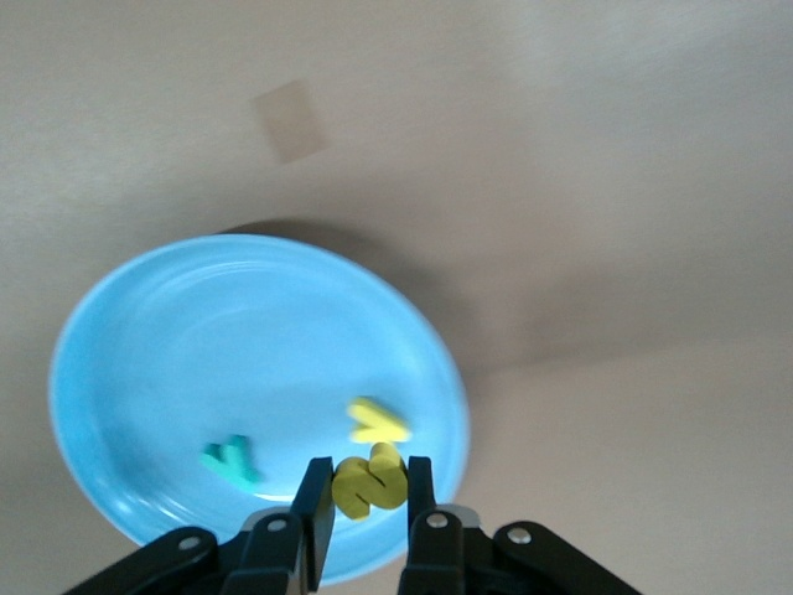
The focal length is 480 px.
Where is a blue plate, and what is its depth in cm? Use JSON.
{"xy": [216, 337], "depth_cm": 23.4}
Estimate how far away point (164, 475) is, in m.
0.258
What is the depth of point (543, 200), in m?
0.214
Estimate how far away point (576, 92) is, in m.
0.199
